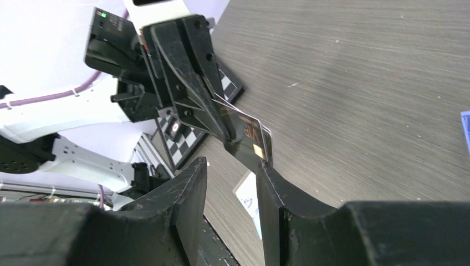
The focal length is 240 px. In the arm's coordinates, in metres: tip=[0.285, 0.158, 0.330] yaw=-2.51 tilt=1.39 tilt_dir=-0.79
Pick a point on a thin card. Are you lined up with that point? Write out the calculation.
Thin card: pixel (245, 148)
Where the gripper would land if lowered vertically: (363, 214)
Offset right in the picture ~ -0.015 m
Offset up in the picture ~ 0.025 m
Picture right, in the arm's axes = (cos(yaw), sin(yaw)) = (cos(-2.51), sin(-2.51)) = (-0.807, -0.590)
Picture up, in the arm's axes = (-sin(yaw), cos(yaw)) = (0.590, -0.807)
Move = offset right * picture right + offset up * picture up = -0.015 * (-0.807, -0.590) + 0.025 * (0.590, -0.807) = (0.027, -0.011) m
Target = tip + move = (0.285, 0.158) + (0.027, -0.011) = (0.312, 0.147) m
Distance to move = sqrt(0.027**2 + (-0.011)**2) = 0.029 m
Lined up (within 0.02 m)? 0.029 >= 0.02, so no
